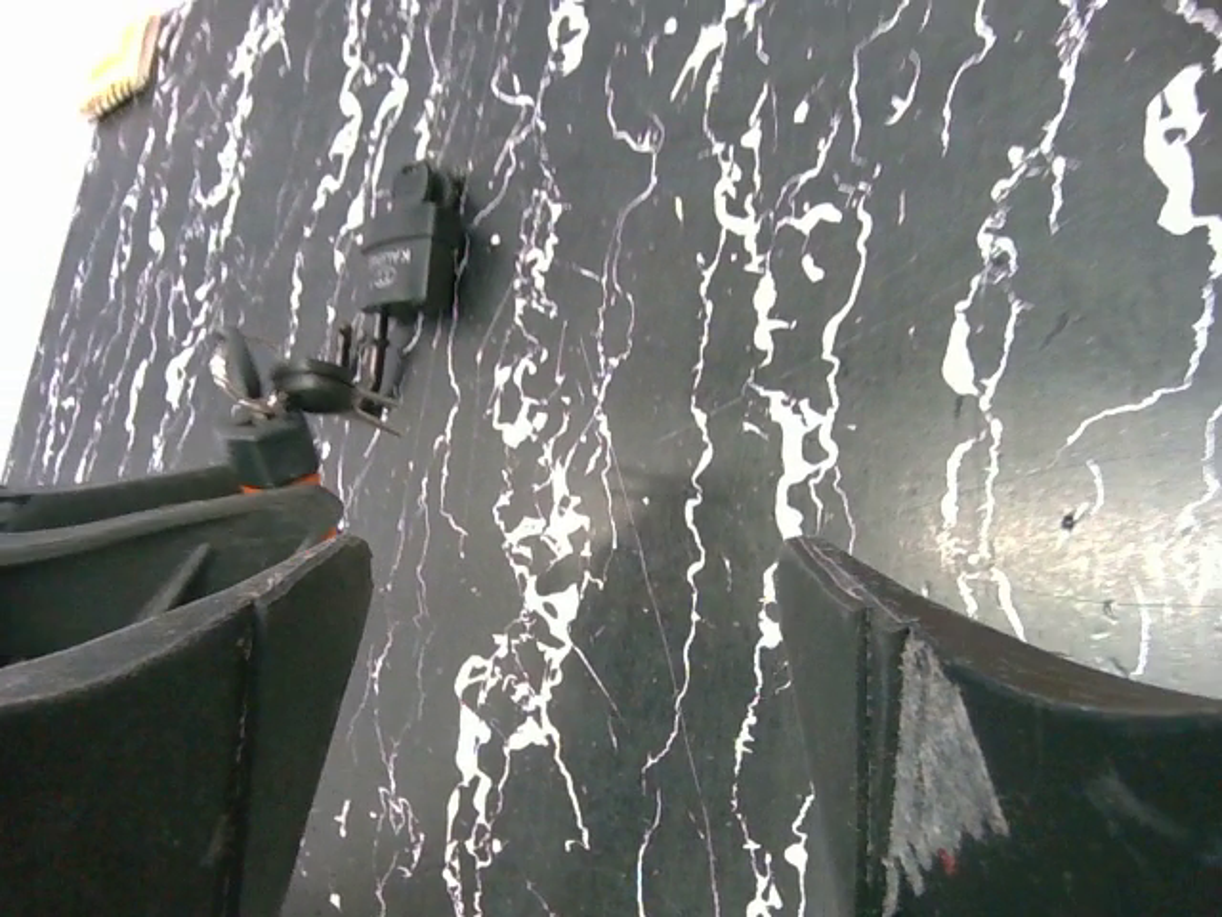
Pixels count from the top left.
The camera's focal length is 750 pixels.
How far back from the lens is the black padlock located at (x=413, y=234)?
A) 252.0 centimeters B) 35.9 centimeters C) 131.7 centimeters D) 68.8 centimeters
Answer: B
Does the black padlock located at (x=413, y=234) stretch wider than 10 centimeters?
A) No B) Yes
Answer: A
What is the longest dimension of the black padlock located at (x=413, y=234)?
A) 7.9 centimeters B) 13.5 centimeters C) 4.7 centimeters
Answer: A
